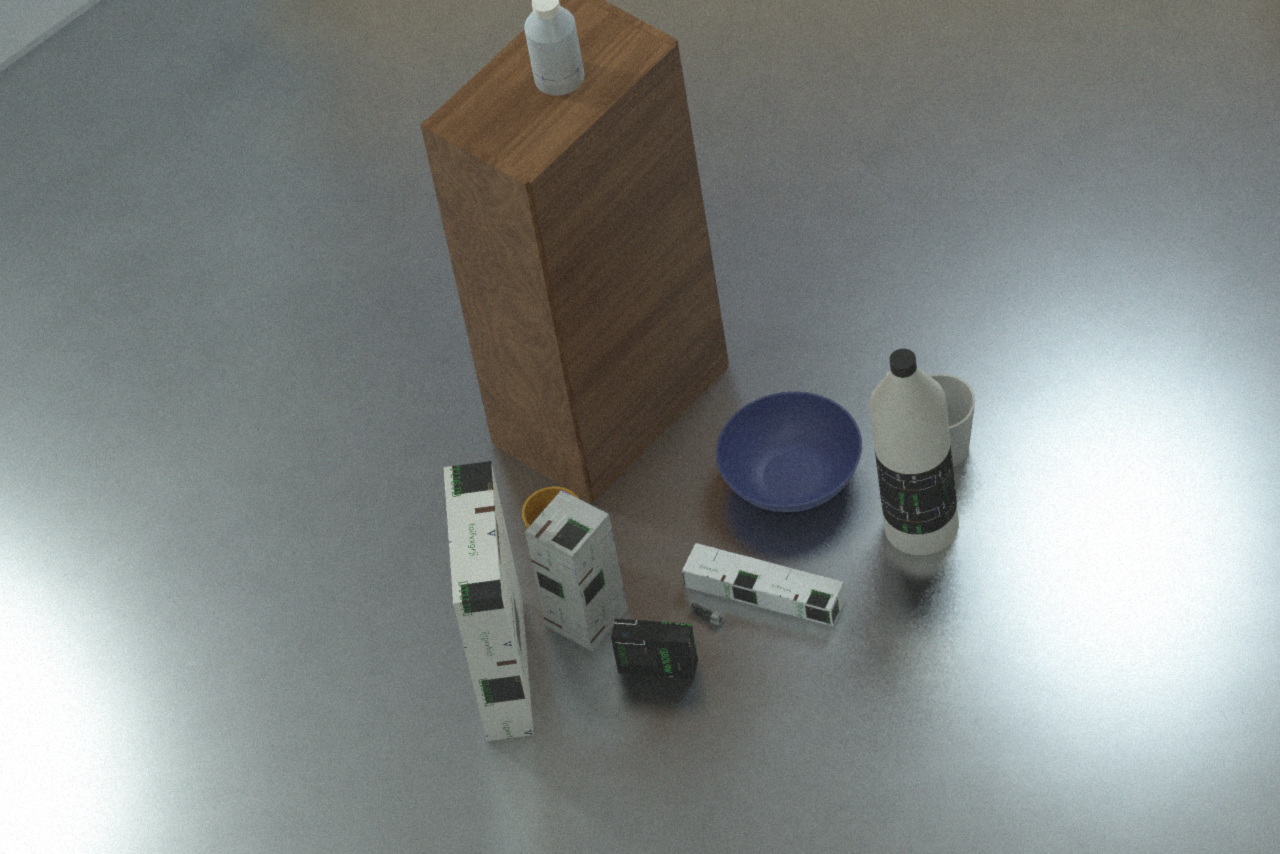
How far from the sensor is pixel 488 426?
19.011 feet

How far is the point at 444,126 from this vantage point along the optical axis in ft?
17.617

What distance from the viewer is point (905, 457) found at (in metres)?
5.498

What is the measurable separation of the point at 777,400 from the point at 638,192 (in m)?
0.388

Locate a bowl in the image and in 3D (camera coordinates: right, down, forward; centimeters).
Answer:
[789, 451], at (17.9, 2.9, 575.6)

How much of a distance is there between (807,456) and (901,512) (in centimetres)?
20.4

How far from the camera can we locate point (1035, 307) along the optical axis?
19.216 ft

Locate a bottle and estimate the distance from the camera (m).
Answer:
(554, 48), 5.320 m

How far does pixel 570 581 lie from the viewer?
551.4cm

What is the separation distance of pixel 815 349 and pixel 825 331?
0.099 ft

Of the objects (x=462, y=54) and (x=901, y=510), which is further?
(x=462, y=54)

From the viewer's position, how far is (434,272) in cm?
600.5

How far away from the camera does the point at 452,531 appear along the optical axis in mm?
5401

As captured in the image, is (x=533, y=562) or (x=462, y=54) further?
(x=462, y=54)

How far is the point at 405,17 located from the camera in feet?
20.631

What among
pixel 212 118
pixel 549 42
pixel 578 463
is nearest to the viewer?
pixel 549 42

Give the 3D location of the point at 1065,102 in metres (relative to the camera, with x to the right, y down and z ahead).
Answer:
(0.537, -0.410, 6.061)

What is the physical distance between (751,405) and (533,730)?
49.6cm

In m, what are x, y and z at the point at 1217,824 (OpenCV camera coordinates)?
(0.645, 0.444, 5.359)
